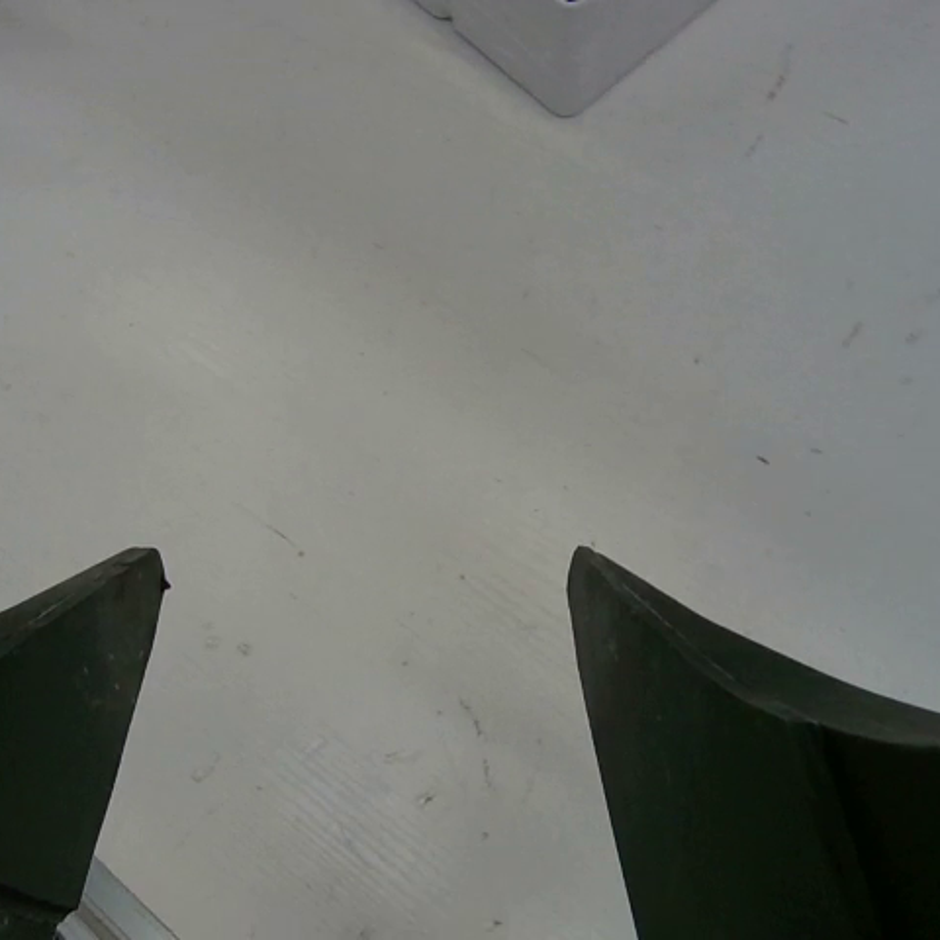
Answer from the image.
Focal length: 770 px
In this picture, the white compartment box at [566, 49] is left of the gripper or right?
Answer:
right
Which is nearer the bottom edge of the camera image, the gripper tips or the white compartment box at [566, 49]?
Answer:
the gripper tips
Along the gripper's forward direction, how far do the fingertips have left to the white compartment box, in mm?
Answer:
280mm
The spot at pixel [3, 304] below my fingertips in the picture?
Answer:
no
